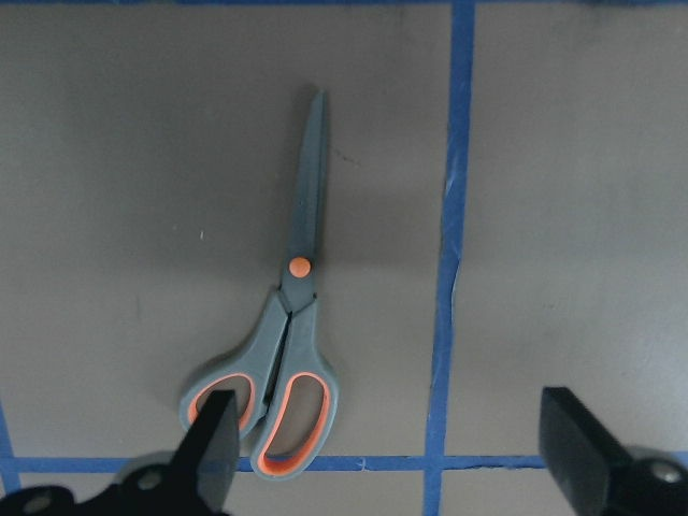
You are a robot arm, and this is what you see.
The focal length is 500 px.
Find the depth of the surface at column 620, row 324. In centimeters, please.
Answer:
27.2 cm.
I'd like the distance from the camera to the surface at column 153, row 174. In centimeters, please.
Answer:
24.8 cm.
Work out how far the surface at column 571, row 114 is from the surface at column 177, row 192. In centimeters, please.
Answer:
19.5 cm.
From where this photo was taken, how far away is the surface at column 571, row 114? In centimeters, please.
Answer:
24.0 cm.
